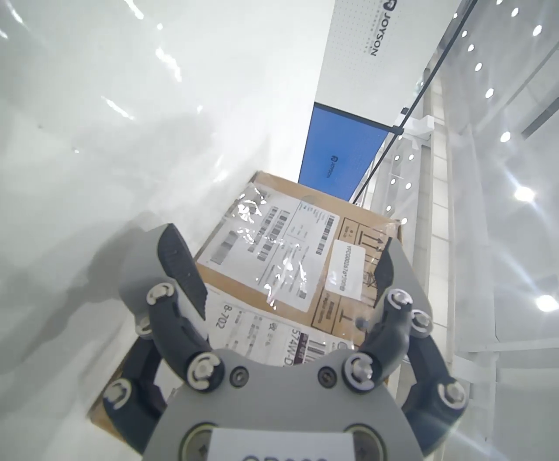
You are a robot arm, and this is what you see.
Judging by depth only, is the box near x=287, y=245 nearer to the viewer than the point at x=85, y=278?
no
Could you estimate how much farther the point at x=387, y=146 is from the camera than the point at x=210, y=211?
205.3 centimeters
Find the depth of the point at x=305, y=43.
20.8 centimeters
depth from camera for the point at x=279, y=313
15.5 centimeters
